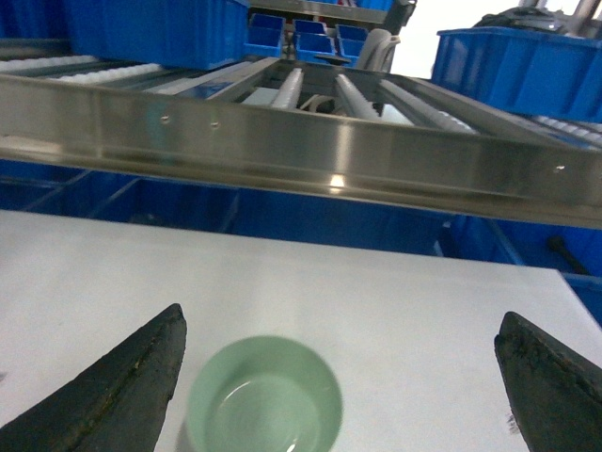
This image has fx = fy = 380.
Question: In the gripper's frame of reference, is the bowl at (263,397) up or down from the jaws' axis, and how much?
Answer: Down 22.6 cm

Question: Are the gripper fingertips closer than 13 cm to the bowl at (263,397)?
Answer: No

